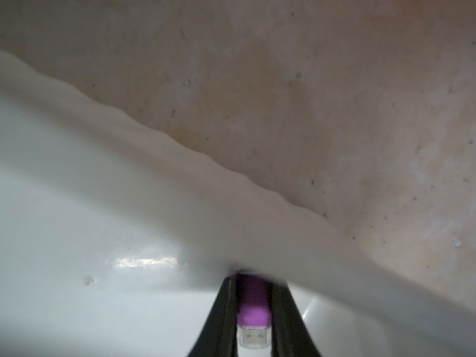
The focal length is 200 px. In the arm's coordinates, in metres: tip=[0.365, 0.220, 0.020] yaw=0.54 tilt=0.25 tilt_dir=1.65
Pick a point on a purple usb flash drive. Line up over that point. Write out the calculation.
Purple usb flash drive: pixel (253, 304)
Going straight down, the gripper lands at: (247, 290)
Offset right in the picture ≈ 0.001 m
Offset up in the picture ≈ 0.004 m
Picture right, in the arm's axes = (cos(yaw), sin(yaw)) = (cos(0.54), sin(0.54)) = (0.858, 0.514)
Picture up, in the arm's axes = (-sin(yaw), cos(yaw)) = (-0.514, 0.858)
Move = offset right × picture right + offset up × picture up = 0.001 × (0.858, 0.514) + 0.004 × (-0.514, 0.858) = (-0.001, 0.004) m
Goal = tip + move = (0.365, 0.220) + (-0.001, 0.004) = (0.364, 0.224) m
Length of the move = √((-0.001)² + 0.004²) = 0.004 m
Already lined up (within 0.02 m)? 0.004 < 0.02, so yes
